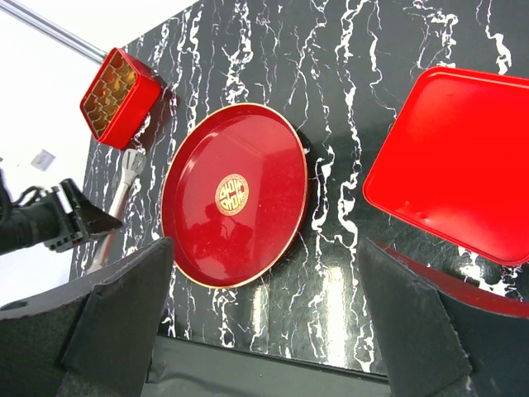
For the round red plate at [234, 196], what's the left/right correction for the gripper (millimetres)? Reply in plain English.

Centering the tool tip on the round red plate at [234, 196] calls for a sideways translation of 52 mm to the left.

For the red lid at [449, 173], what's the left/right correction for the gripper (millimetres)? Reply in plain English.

Centering the tool tip on the red lid at [449, 173] calls for a sideways translation of 209 mm to the right.

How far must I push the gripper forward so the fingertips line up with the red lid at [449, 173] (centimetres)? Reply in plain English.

The axial distance from the jaws to the red lid at [449, 173] is 17.8 cm.

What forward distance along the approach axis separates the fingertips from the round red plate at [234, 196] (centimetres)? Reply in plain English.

Ignoring sideways offset, the round red plate at [234, 196] is ahead of the fingertips along the gripper's pointing direction by 27.1 cm.

